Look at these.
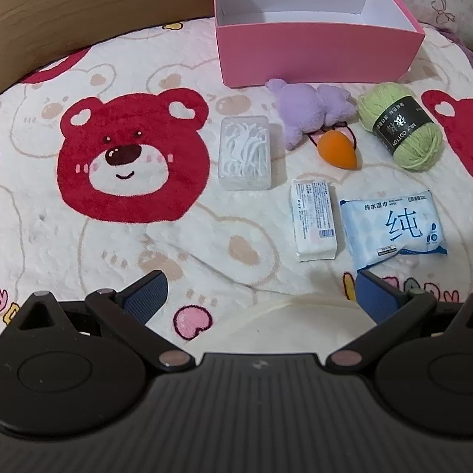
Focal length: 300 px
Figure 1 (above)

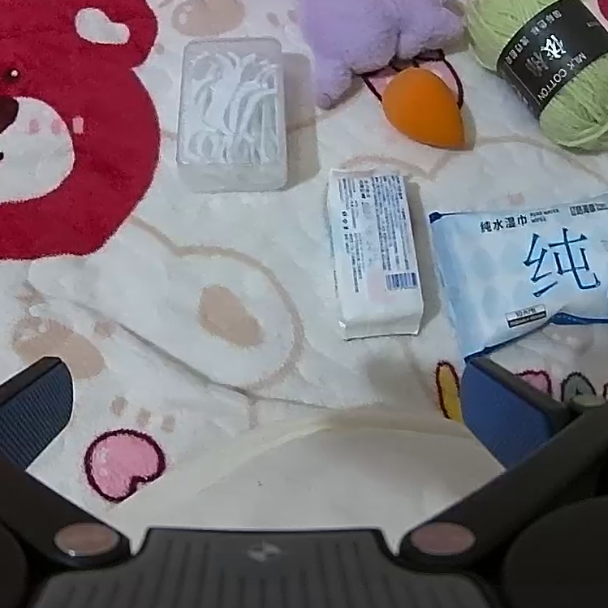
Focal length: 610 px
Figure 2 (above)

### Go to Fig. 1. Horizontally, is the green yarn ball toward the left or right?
right

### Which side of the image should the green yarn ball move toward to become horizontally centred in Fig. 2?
left

